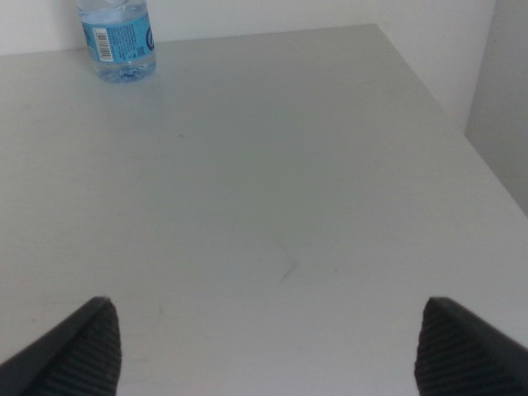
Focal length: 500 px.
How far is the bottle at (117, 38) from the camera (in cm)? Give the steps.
Physical span ≈ 6.4 cm
Edges: (88, 44), (150, 32)
Span in pixels = sqrt((150 - 88)^2 + (44 - 32)^2) = 63 px
Depth = focal length * physical span / span in pixels = 500 * 6.4 / 63 = 50.8 cm
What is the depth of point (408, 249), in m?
0.307
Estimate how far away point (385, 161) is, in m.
0.383
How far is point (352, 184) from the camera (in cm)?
36.3
